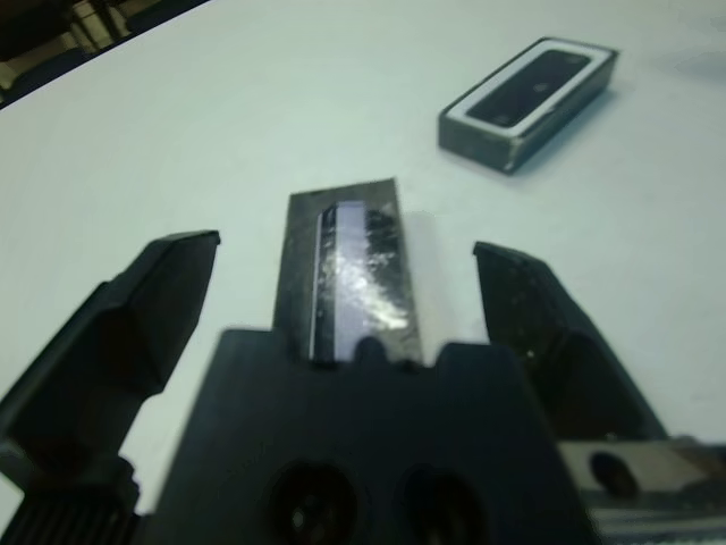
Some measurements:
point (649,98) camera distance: 7 inches.
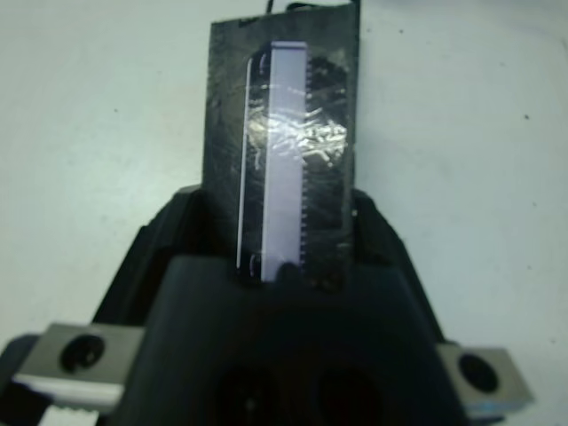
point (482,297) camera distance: 4 inches.
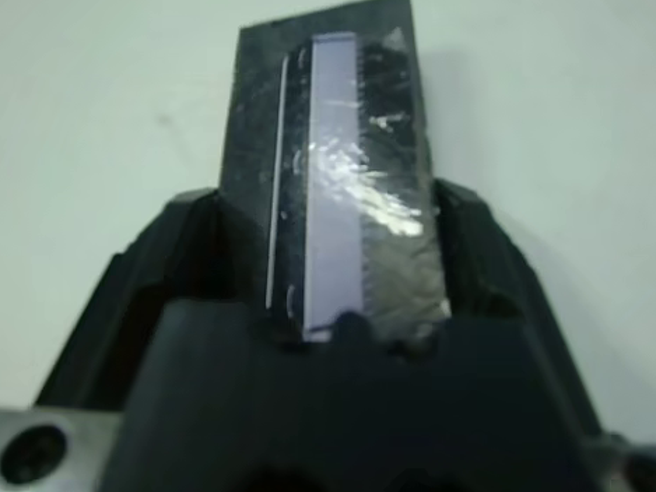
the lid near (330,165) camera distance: 4 inches.
